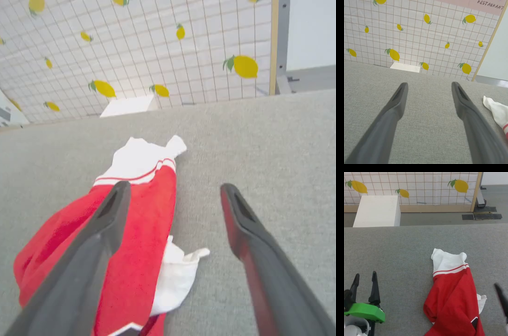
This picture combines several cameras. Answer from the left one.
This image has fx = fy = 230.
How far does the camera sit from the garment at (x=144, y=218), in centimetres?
The camera is 22.0cm from the garment at (x=144, y=218).

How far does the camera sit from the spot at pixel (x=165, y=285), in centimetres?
The camera is 19.3cm from the spot at pixel (x=165, y=285).

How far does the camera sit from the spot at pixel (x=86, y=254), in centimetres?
The camera is 6.8cm from the spot at pixel (x=86, y=254).

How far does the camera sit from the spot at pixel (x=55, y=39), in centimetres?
The camera is 90.2cm from the spot at pixel (x=55, y=39).

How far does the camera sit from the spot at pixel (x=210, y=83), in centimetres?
The camera is 89.7cm from the spot at pixel (x=210, y=83).

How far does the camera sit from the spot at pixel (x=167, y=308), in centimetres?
The camera is 19.0cm from the spot at pixel (x=167, y=308).

